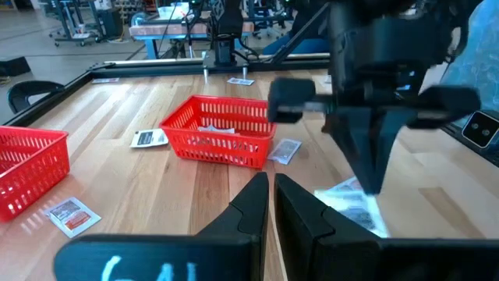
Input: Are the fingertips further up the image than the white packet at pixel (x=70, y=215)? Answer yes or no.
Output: yes
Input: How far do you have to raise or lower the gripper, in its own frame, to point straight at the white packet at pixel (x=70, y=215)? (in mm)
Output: 116 millimetres down
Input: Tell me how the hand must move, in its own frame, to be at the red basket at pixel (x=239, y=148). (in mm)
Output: 26 millimetres left, 61 millimetres down, 202 millimetres forward
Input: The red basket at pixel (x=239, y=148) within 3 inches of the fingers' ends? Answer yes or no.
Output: no
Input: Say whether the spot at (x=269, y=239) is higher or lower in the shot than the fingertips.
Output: lower
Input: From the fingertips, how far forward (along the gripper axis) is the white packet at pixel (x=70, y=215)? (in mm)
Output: roughly 138 millimetres
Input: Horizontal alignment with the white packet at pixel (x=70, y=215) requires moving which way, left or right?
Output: left
